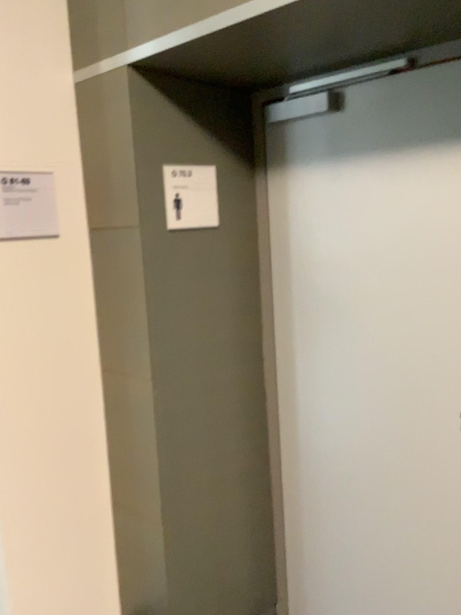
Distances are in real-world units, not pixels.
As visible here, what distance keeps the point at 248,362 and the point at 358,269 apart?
1.84ft

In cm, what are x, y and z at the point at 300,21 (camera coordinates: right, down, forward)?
(18, -72, 155)

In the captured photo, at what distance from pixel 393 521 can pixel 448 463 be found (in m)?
0.32

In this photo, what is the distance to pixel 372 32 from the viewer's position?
1644 millimetres

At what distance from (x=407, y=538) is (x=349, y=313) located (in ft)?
2.48

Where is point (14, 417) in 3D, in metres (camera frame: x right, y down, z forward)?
(-0.71, 0.36, 2.05)

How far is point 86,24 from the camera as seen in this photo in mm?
2049

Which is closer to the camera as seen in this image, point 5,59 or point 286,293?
point 5,59

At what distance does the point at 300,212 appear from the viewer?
2.17 m

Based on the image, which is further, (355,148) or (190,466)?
(190,466)

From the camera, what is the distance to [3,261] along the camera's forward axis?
1991mm

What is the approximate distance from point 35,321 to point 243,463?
920mm

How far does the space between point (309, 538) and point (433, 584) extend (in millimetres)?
505

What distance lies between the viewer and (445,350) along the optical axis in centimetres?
183

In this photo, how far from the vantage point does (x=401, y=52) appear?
5.80 ft

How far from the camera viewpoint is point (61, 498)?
219 centimetres

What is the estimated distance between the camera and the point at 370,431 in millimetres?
2082

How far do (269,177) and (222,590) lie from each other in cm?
153

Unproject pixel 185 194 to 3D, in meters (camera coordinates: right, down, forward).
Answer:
(-0.15, -0.38, 2.07)

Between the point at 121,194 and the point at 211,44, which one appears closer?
the point at 211,44

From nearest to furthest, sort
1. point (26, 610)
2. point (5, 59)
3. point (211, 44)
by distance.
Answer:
1. point (211, 44)
2. point (5, 59)
3. point (26, 610)

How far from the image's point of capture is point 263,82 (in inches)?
82.2

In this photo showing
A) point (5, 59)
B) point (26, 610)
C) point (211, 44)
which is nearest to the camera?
point (211, 44)
